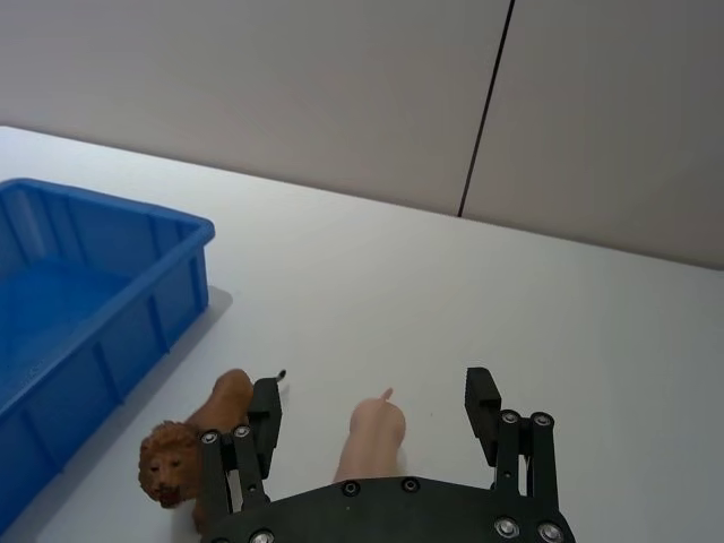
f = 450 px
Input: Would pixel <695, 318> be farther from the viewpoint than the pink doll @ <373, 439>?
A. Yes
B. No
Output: A
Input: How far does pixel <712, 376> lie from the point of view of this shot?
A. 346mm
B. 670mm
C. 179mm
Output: A
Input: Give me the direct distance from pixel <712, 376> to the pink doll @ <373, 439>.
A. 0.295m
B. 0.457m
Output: A
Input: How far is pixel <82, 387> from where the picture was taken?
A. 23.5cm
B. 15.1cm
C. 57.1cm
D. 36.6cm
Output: A
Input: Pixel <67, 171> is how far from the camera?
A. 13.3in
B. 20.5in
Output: B
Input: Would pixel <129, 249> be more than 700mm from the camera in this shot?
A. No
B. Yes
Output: A
